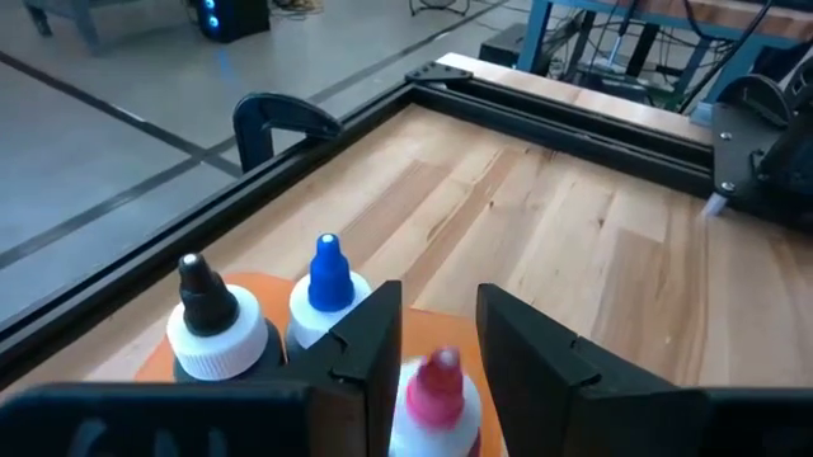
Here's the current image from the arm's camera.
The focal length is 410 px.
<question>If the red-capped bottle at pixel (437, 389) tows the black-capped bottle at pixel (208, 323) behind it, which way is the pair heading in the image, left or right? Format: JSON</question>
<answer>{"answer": "right"}</answer>
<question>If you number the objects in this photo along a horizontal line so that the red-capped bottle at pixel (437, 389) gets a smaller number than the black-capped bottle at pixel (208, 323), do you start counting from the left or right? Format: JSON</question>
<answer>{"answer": "right"}</answer>
